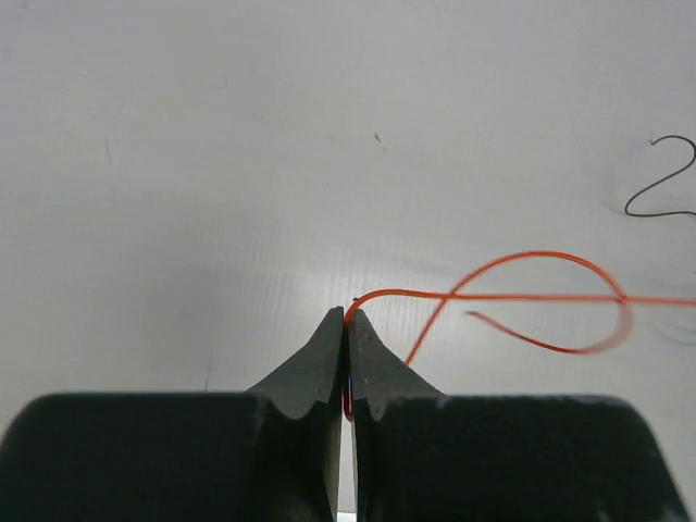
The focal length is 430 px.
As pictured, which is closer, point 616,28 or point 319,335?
point 319,335

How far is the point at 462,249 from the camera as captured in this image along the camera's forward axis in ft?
1.048

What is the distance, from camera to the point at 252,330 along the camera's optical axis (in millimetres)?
300

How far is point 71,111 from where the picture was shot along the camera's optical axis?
0.937 feet

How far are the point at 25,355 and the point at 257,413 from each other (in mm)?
323

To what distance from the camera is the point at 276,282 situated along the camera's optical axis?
0.301 metres

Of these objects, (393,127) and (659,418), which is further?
(659,418)

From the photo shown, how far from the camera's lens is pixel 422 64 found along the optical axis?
31.7 cm

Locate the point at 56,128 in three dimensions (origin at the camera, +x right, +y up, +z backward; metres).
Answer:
(-0.185, 0.096, -0.285)

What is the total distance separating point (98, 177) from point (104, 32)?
0.331 ft

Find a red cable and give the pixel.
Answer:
(523, 295)

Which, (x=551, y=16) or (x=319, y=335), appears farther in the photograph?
(x=551, y=16)

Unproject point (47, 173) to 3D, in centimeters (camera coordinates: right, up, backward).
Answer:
(-19.1, 6.6, -28.4)

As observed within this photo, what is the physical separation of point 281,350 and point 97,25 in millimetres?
257

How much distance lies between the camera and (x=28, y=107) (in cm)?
28.3

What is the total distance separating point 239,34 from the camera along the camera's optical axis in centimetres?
30.0

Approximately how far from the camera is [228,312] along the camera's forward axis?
29.8cm

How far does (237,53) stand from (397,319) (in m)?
0.223
